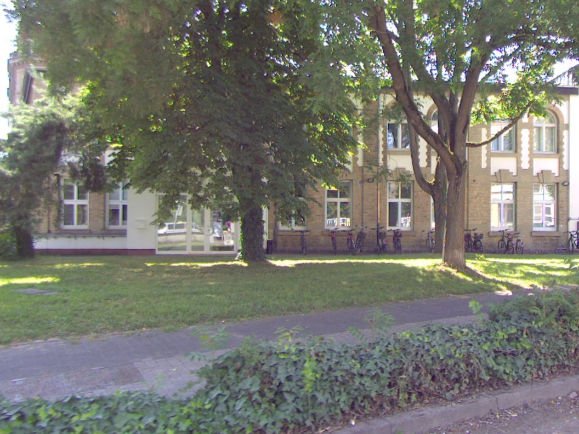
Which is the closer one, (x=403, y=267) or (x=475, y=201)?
(x=403, y=267)

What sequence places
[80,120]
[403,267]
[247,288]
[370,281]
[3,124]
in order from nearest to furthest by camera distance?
[247,288] → [370,281] → [403,267] → [3,124] → [80,120]

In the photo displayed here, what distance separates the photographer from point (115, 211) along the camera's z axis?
2547 centimetres

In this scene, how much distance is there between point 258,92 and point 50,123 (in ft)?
26.6

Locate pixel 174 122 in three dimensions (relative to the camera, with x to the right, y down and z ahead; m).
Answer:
(-2.44, -1.97, 12.16)

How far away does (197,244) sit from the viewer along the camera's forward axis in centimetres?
2506

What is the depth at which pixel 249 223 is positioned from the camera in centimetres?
1754

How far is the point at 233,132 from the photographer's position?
11973 millimetres

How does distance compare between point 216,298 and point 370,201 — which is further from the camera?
point 370,201

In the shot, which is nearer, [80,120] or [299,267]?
[299,267]

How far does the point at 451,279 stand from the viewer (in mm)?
10415

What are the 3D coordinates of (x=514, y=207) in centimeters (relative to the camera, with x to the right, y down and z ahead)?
(1077, -43, 2473)

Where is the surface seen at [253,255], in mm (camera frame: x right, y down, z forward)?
(-1107, 1182, 17453)

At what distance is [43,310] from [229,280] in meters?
3.75

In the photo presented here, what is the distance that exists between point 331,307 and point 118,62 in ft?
14.0

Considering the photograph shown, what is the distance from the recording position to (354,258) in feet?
51.2

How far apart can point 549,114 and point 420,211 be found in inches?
319

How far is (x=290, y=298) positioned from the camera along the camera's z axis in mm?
8496

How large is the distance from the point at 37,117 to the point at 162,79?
10.2 metres

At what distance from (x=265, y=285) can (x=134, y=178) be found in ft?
14.3

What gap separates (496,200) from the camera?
25420mm

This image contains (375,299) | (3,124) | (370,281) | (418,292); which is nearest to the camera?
(375,299)

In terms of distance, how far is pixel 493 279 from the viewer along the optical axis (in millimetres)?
10402
